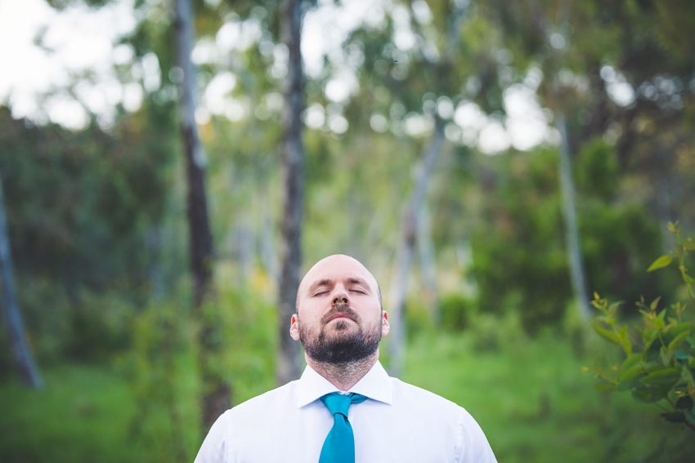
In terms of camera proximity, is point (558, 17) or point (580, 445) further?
point (558, 17)

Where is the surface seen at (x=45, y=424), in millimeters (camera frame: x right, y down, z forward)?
(-5451, 3482, 10336)

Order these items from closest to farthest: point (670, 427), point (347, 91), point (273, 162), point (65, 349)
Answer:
point (670, 427) < point (347, 91) < point (65, 349) < point (273, 162)

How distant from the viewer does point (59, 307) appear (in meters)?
16.1

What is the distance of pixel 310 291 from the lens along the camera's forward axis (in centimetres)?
198

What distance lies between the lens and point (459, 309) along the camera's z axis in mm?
17906

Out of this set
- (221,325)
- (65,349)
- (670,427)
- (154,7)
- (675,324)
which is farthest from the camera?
(65,349)

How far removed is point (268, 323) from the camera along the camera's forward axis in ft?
21.2

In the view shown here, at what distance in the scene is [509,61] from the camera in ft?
39.2

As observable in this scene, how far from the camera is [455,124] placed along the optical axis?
36.9 feet

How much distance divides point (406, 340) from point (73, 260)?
1132 centimetres

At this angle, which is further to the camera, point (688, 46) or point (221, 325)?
point (221, 325)

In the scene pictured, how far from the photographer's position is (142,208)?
29.2 ft

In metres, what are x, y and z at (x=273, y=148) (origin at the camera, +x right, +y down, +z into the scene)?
(-1.89, -2.13, 14.63)

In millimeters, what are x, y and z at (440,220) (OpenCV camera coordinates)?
(3974, -490, 24531)

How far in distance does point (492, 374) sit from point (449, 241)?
44.7 ft

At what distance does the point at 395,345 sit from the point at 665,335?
9.37m

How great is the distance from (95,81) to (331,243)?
29.6 m

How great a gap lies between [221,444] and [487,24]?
11891mm

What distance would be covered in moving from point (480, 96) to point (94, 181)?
8.73 metres

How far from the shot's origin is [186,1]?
7.19 metres

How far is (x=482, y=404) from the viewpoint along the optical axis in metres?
10.4

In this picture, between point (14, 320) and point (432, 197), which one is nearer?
point (14, 320)
